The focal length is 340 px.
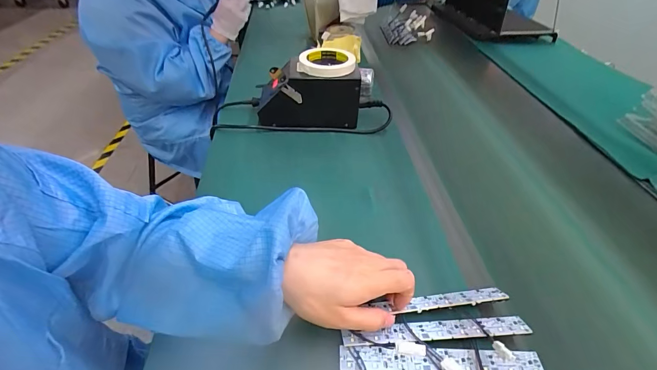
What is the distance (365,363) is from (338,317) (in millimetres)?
59

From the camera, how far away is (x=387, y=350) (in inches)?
12.91

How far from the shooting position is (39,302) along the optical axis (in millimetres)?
296

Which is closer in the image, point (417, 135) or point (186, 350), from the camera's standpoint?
point (186, 350)

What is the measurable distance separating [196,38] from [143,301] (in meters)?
0.808

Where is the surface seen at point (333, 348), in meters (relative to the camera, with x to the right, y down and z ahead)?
(0.005, 0.159, 0.332)

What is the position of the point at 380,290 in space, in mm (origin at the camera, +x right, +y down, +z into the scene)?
(49, 98, 318)

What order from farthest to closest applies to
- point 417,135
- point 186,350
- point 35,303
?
point 417,135 → point 186,350 → point 35,303

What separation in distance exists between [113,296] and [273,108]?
401mm

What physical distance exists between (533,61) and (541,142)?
618 mm

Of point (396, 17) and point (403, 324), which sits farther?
point (396, 17)

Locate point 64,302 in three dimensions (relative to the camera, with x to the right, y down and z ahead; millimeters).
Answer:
(-257, 115, 332)

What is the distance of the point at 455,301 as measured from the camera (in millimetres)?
370

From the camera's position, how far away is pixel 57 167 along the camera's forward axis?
346 millimetres

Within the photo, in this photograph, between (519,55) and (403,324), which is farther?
(519,55)

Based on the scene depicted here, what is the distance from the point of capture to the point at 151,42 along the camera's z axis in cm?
85.4

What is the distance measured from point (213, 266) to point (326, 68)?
1.323 feet

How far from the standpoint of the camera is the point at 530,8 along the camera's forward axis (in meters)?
1.723

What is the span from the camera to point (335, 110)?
0.620 m

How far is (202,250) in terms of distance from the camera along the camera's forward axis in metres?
0.328

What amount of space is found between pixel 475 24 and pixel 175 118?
102.3 cm

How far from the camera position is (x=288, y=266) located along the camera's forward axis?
31.4 centimetres

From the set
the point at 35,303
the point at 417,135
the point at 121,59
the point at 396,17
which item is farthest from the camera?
the point at 396,17
